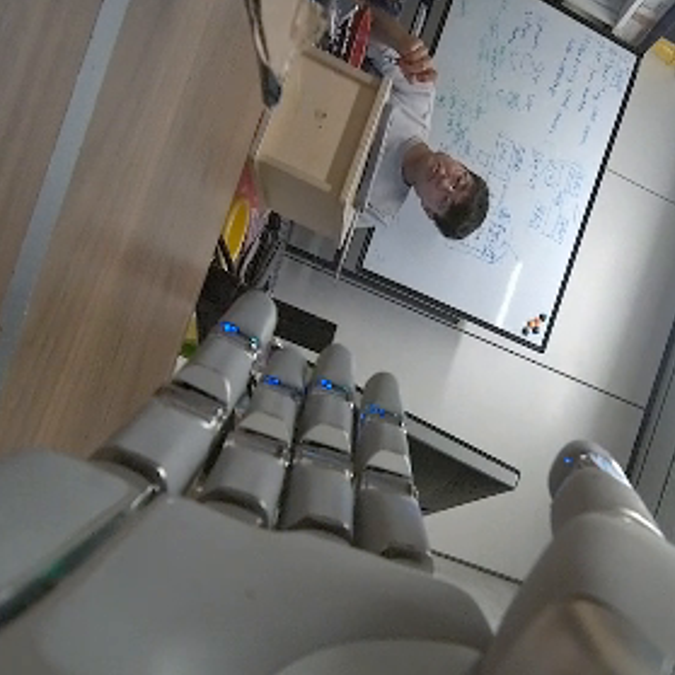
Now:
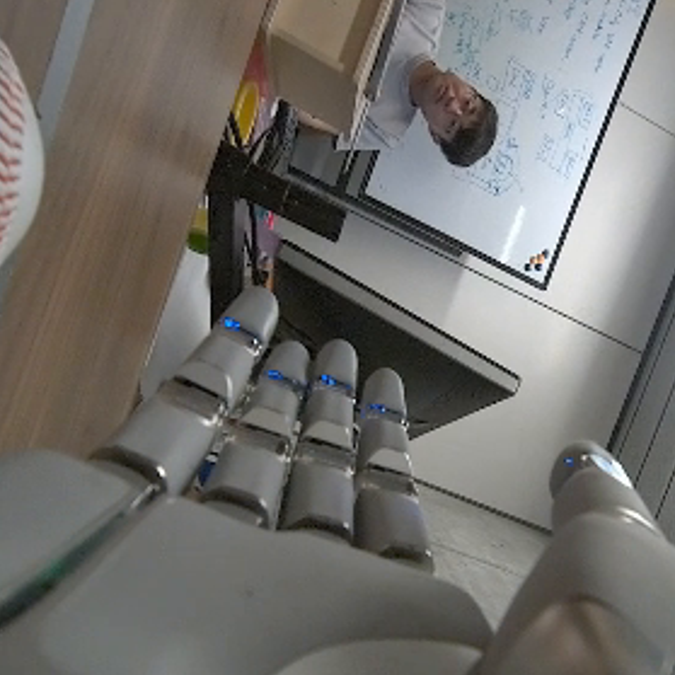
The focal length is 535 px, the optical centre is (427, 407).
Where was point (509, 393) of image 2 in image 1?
[509, 487]
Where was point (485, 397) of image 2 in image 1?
[486, 490]
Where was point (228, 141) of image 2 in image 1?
[218, 265]
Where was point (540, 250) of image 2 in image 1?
[537, 314]
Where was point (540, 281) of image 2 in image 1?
[538, 344]
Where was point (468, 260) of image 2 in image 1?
[466, 326]
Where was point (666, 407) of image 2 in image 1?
[673, 464]
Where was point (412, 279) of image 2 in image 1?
[411, 349]
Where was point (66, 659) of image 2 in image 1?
on the gripper
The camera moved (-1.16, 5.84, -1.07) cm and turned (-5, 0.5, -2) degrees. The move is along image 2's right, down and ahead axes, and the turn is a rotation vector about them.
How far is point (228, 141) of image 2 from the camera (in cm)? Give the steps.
In image 1: (218, 265)
Lens distortion: small, but non-square pixels can throw off triangulation
Depth by eye ≈ 56.9 cm
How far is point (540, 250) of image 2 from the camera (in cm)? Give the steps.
In image 1: (537, 314)
Lens distortion: small, but non-square pixels can throw off triangulation
Depth by eye ≈ 207.6 cm
